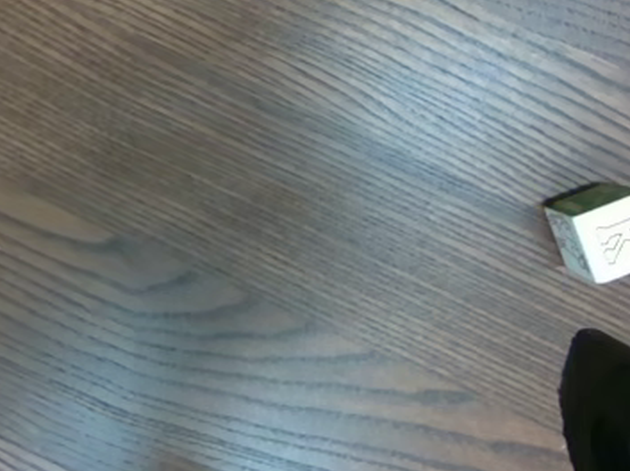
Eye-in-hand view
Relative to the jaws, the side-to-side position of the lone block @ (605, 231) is 14.4 centimetres to the right.
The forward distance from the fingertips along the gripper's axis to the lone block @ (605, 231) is 12.5 centimetres.
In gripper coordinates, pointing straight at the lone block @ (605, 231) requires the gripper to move down.
